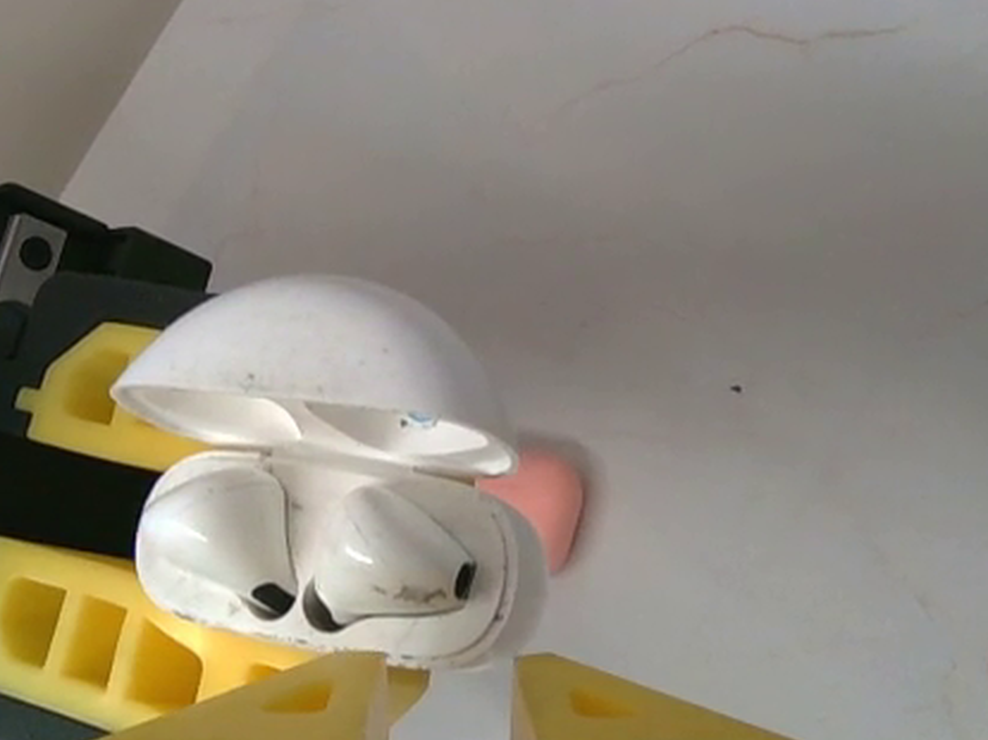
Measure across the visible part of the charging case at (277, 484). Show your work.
Real size ≈ 4.2 cm
Opposite edges: (147, 502), (516, 452)
Size in pixels = √((516 - 147)² + (502 - 452)²) = 372 px
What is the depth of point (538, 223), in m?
0.385
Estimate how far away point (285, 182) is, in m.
0.494
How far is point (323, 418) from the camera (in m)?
0.101
